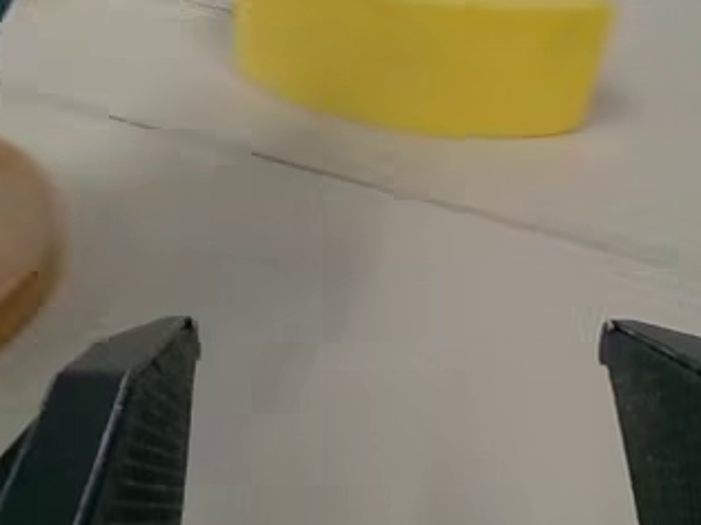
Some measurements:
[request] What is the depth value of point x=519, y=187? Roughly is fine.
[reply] ~12 inches
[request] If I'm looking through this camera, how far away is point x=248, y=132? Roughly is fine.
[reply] ~13 inches
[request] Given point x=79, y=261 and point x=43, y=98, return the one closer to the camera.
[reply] Point x=79, y=261
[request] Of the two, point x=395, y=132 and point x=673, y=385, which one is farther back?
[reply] Point x=395, y=132
